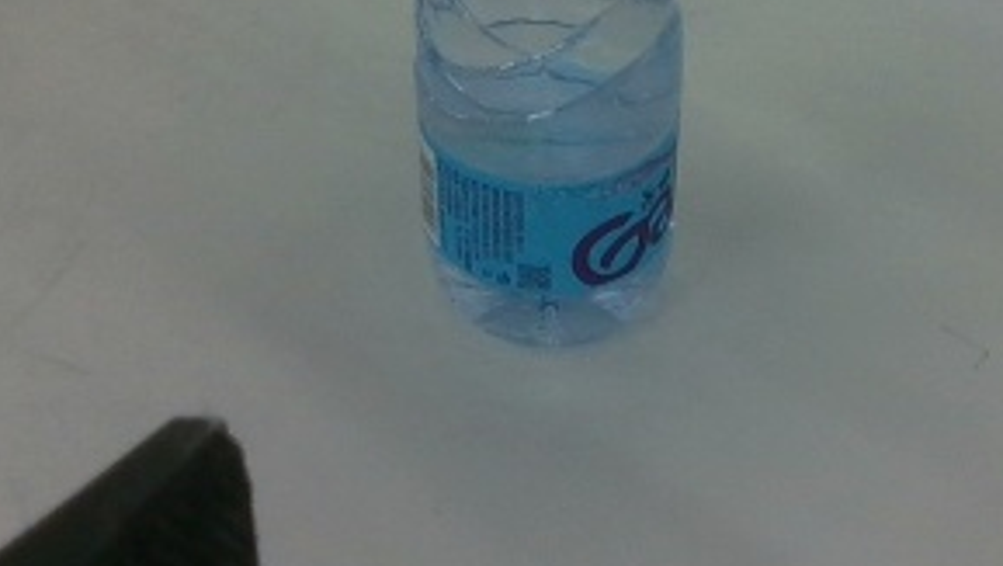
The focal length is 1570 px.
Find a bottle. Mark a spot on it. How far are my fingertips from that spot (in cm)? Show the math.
Where the fingertips would meet: at (731, 525), depth ≈ 11.9 cm
Bottle: at (546, 22), depth ≈ 34.4 cm
Ahead = object depth − fingertip depth = 34.4 − 11.9 = 22.5 cm
Right of the fingertips ≈ -2.8 cm
Down from the fingertips ≈ -5.0 cm
Distance = √(ahead² + right² + down²) = √(22.5² + (-2.8)² + (-5.0)²) = 23.2 cm
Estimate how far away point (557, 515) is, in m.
0.371
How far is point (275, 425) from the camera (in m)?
0.389
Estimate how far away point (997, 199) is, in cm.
46.1
